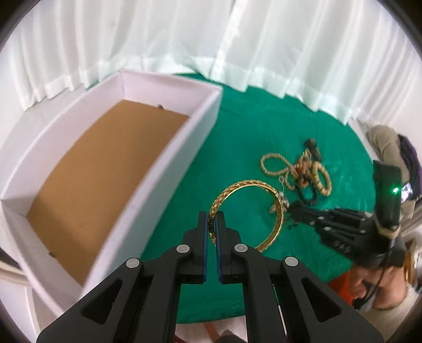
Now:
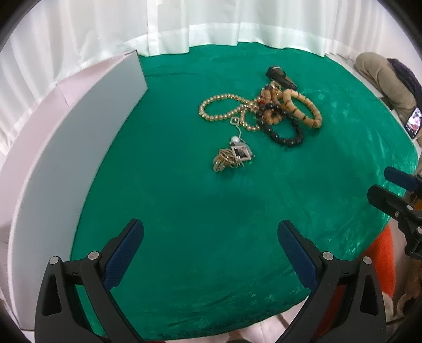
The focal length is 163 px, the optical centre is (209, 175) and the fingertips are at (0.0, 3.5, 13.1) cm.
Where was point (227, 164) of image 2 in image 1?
[277, 211]
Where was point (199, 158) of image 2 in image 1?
[259, 202]
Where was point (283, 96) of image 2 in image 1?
[312, 168]
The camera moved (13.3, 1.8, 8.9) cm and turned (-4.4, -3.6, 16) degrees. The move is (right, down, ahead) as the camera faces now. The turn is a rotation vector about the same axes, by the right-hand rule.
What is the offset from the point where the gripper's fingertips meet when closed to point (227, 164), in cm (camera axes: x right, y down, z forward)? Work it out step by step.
Same point in image 1: (277, 211)
Lens distortion: too large to triangulate
Depth ≈ 18.2 cm
Right of the camera = (x - centre x) * depth / focal length = (227 - 209) * 18.2 / 163 = 2.0 cm
Down from the camera = (y - centre y) * depth / focal length = (164 - 175) * 18.2 / 163 = -1.2 cm
Offset = (right, down, depth) - fingertips = (2.0, -1.2, 18.2) - (0.0, 3.5, 13.1) = (2.0, -4.7, 5.1) cm
Would closing now pinch that exact spot? no
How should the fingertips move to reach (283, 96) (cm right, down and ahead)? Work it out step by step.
Same point in image 1: (312, 168)
Lens distortion: too large to triangulate
Depth ≈ 22.8 cm
Right of the camera ≈ 12.3 cm
Down from the camera ≈ -13.0 cm
Offset = (right, down, depth) - fingertips = (12.3, -13.0, 22.8) - (0.0, 3.5, 13.1) = (12.3, -16.5, 9.7) cm
Would closing now pinch that exact spot? no
